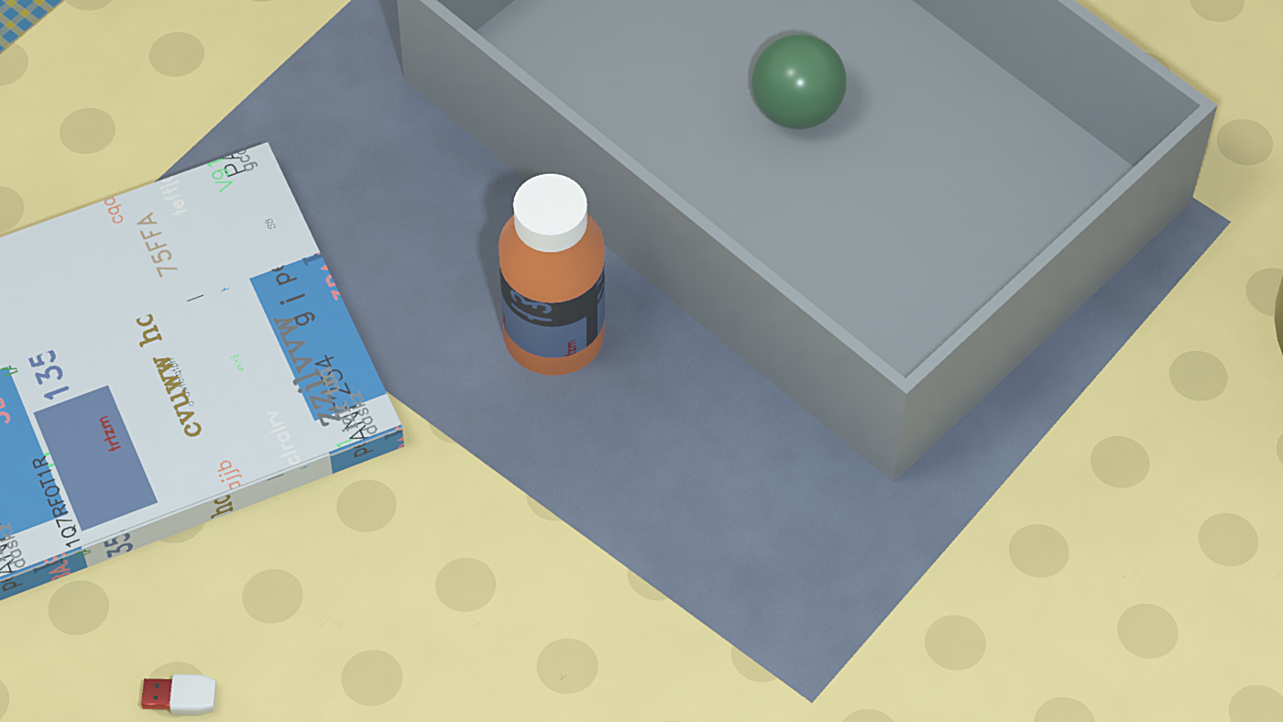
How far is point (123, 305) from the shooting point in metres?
1.433

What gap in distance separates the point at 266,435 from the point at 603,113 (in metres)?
0.227

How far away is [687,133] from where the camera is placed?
1499 millimetres

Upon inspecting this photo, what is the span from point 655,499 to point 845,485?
8.1 cm

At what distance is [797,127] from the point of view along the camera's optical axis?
4.870 feet

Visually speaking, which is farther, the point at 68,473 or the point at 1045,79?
the point at 1045,79

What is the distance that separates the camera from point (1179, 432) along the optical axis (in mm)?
1425

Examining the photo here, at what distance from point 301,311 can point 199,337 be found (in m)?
0.045

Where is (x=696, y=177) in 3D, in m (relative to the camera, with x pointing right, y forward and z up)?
(0.024, 1.487, 0.082)

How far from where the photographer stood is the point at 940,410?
139.7 cm

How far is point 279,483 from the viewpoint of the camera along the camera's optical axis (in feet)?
4.588

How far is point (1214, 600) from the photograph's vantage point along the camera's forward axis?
54.50 inches

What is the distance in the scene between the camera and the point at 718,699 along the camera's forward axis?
1359mm

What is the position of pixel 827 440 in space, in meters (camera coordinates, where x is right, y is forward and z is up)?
(0.080, 1.422, -0.034)

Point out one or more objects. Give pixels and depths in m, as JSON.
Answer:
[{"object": "bottle", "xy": [552, 278], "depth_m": 1.374}, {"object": "ball", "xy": [798, 82], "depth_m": 1.467}]

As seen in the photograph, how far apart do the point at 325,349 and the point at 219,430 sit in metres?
0.059

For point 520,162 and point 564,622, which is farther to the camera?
point 520,162
